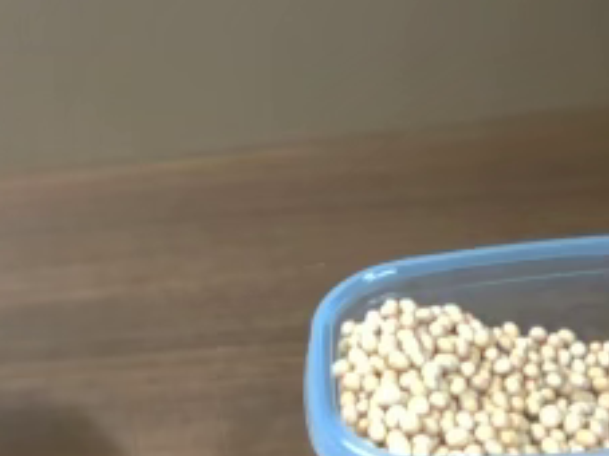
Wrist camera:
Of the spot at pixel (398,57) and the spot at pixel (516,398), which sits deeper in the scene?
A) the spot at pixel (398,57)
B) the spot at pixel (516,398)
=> A
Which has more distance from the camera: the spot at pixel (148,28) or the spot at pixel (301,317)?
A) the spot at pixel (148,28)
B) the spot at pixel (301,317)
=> A
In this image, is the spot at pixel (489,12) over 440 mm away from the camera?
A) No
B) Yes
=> B
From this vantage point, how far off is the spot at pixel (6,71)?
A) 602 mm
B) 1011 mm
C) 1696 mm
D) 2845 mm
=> A
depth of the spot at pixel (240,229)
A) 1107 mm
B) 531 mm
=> B
